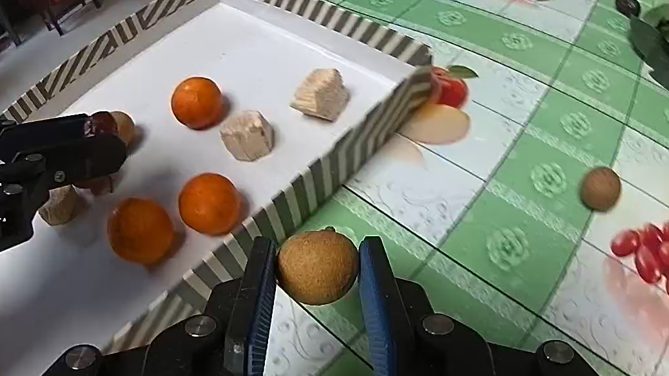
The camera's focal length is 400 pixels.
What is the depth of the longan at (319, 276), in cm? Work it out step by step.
True size ≈ 2.2 cm
Endpoints: (312, 230), (325, 305)
Apparent size = √((325 - 312)² + (305 - 230)²) = 76 px
Distance = focal length · true size / apparent size = 400 · 2.2 / 76 = 11.6 cm
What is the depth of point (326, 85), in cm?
22.3
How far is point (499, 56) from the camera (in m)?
0.25
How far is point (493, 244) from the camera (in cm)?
16.7
